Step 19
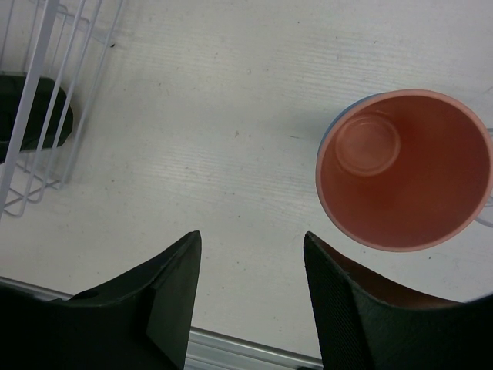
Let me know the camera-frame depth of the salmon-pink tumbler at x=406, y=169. ~9.7 inches
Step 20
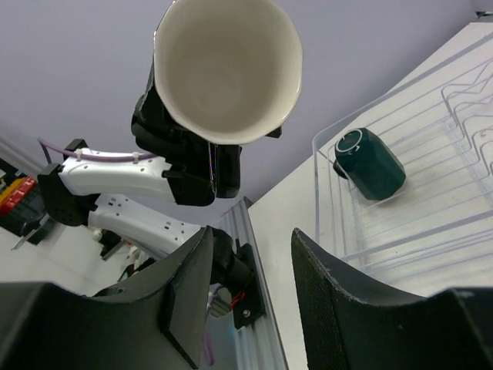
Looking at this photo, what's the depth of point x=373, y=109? ~28.9 inches
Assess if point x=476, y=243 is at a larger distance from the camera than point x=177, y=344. Yes
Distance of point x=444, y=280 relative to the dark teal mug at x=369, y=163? ~7.4 inches
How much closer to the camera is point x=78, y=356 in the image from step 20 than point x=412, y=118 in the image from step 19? 7.0 inches
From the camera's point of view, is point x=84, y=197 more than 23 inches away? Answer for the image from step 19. No
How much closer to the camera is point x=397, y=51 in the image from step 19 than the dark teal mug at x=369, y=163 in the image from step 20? 7.3 inches
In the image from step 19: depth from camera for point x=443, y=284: ~13.1 inches
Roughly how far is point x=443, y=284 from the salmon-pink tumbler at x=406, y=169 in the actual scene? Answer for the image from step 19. ~6.8 inches
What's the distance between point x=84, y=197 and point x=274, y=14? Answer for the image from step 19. ~12.4 inches
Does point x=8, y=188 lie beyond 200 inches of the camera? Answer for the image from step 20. No
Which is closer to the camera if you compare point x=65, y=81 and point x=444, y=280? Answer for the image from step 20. Point x=444, y=280
